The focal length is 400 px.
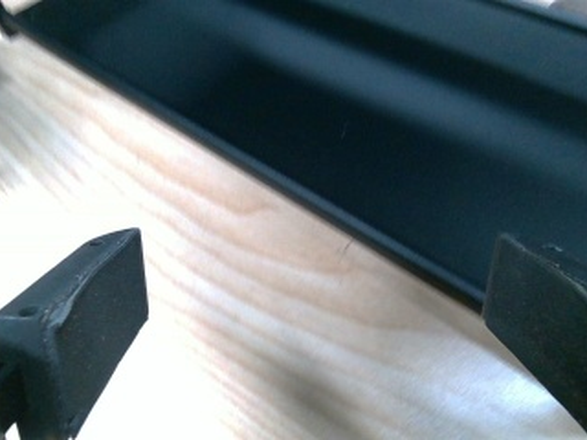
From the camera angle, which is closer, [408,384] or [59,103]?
[408,384]

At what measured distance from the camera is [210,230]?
167mm

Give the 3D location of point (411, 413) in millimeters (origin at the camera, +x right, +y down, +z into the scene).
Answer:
(38, 63, 130)

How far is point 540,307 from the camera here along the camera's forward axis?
8.0 cm

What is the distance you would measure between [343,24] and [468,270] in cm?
16.2

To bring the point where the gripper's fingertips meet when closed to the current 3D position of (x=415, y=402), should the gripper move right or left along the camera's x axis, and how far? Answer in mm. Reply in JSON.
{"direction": "right", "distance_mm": 35}

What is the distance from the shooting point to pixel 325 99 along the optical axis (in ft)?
0.665

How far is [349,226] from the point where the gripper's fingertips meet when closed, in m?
0.056

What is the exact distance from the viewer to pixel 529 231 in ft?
0.535

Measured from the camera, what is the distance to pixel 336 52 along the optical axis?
223 millimetres

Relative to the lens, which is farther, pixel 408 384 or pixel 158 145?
pixel 158 145

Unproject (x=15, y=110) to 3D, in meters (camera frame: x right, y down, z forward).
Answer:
(-0.148, -0.058, 0.205)

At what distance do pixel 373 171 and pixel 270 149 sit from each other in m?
0.048

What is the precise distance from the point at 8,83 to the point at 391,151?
21.3 cm

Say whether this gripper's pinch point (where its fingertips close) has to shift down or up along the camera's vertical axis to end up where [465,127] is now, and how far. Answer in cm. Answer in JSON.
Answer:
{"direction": "up", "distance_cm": 5.1}

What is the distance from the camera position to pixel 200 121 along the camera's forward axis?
0.195 m

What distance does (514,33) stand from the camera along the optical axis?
0.756 ft

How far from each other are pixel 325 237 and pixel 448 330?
0.188 ft

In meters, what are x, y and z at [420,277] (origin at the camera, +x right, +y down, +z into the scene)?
(0.049, 0.022, 0.156)

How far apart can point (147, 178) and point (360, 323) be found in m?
0.113

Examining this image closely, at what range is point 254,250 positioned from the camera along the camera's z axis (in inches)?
6.39

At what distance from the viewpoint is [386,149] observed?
0.610ft

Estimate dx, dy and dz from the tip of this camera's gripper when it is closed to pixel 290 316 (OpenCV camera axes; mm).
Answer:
(-6, 29, 34)

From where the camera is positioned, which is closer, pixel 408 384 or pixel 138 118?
pixel 408 384

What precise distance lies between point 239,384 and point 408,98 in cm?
15.6
